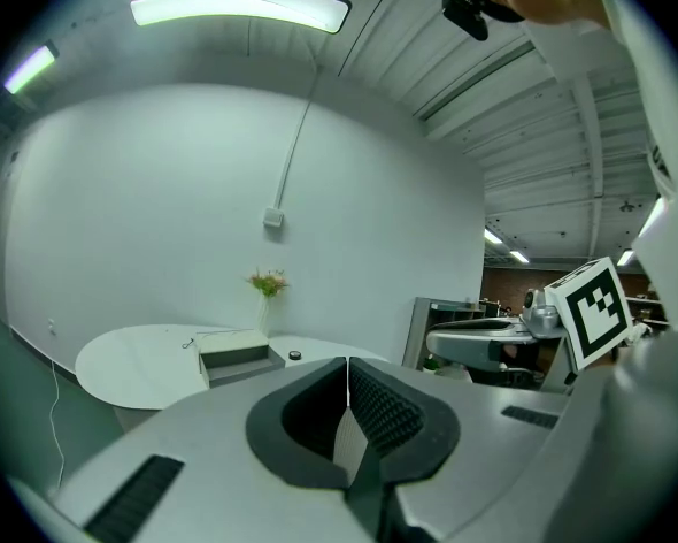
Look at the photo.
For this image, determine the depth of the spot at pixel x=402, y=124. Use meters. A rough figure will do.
about 1.07 m
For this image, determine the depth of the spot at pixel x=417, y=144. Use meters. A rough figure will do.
about 1.13 m
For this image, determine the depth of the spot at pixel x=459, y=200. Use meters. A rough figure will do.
about 1.30 m
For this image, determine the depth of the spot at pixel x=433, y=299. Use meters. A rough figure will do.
about 1.11 m
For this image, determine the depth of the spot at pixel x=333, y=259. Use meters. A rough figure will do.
about 0.96 m
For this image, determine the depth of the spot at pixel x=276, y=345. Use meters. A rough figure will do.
about 0.72 m
